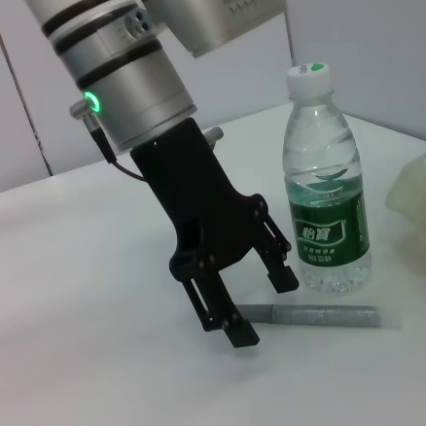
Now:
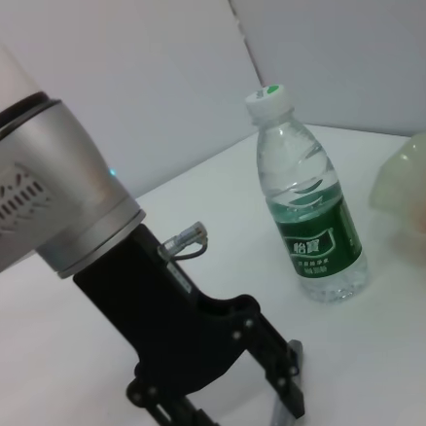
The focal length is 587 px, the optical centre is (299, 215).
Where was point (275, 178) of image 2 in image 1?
[300, 158]
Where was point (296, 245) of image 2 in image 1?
[305, 229]
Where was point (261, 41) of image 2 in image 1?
[302, 16]
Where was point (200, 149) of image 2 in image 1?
[220, 113]
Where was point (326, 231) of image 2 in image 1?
[339, 222]
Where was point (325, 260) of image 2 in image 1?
[331, 250]
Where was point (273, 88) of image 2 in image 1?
[318, 66]
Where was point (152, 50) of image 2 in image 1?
hidden
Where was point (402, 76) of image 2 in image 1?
out of view
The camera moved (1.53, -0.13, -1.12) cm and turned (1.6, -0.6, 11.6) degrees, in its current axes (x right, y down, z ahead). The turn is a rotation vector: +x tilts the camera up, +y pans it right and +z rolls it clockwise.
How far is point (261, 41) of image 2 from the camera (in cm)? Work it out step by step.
In image 1: (302, 16)
Lens distortion: small
Without the rotation = (302, 16) rotated by (-1.6, 0.6, -11.6) degrees = (270, 37)
Shift in x = 270 - 261 = 9 px, too small to triangulate
Depth by eye ≈ 90.5 cm
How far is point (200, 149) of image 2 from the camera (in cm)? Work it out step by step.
In image 1: (220, 113)
Lens distortion: small
Without the rotation = (220, 113) rotated by (-1.6, 0.6, -11.6) degrees = (209, 147)
Shift in x = 209 - 200 = 9 px, too small to triangulate
Depth by eye ≈ 94.7 cm
